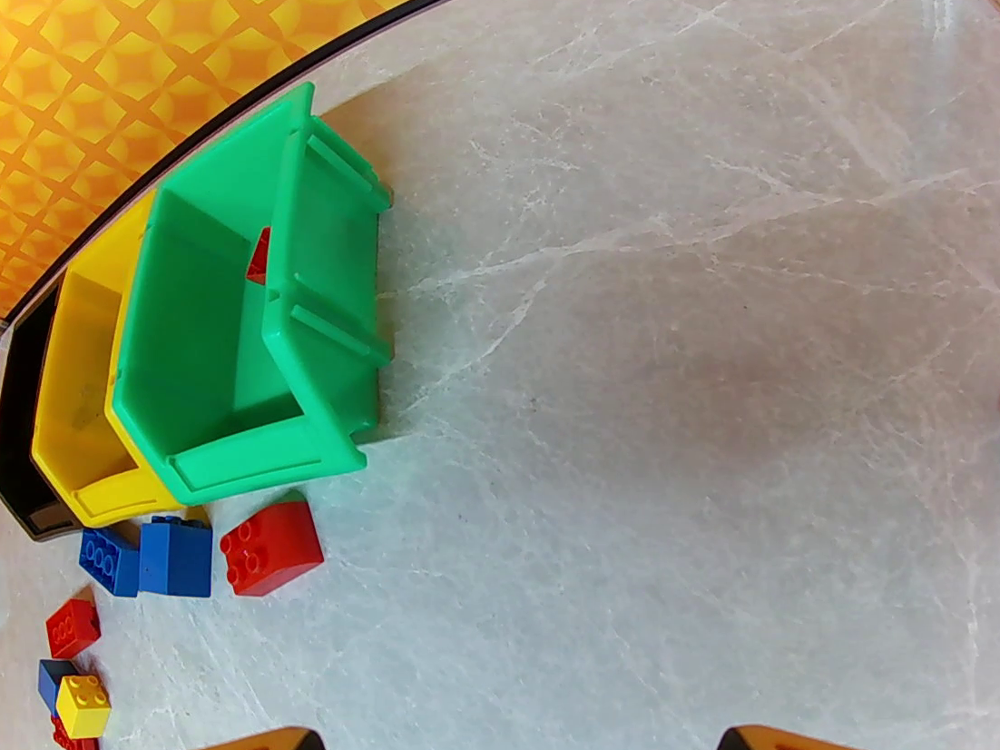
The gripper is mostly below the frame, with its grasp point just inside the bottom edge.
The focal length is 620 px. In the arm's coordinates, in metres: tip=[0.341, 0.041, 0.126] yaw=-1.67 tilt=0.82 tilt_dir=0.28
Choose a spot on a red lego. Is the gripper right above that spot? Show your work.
Red lego: at (271, 547)
Going straight down, the gripper lands at: (643, 665)
Gap right in the image ≈ -0.159 m
Gap up in the image ≈ 0.046 m
Image right, in the arm's axes = (cos(yaw), sin(yaw)) = (cos(-1.67), sin(-1.67)) = (-0.099, -0.995)
Image up, in the arm's axes = (-sin(yaw), cos(yaw)) = (0.995, -0.099)
Move = gap right × image right + gap up × image up = -0.159 × (-0.099, -0.995) + 0.046 × (0.995, -0.099) = (0.062, 0.154) m
Goal = tip + move = (0.341, 0.041) + (0.062, 0.154) = (0.403, 0.195) m
Distance to move = √(0.062² + 0.154²) = 0.166 m
Lined up (within 0.02 m)? 0.166 ≥ 0.02, so no
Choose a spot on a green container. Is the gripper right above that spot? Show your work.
Green container: at (243, 386)
Going straight down, the gripper lands at: (643, 665)
Gap right in the image ≈ -0.204 m
Gap up in the image ≈ 0.135 m
Image right, in the arm's axes = (cos(yaw), sin(yaw)) = (cos(-1.67), sin(-1.67)) = (-0.099, -0.995)
Image up, in the arm's axes = (-sin(yaw), cos(yaw)) = (0.995, -0.099)
Move = gap right × image right + gap up × image up = -0.204 × (-0.099, -0.995) + 0.135 × (0.995, -0.099) = (0.155, 0.190) m
Goal = tip + move = (0.341, 0.041) + (0.155, 0.190) = (0.496, 0.231) m
Distance to move = √(0.155² + 0.190²) = 0.245 m
Lined up (within 0.02 m)? 0.245 ≥ 0.02, so no
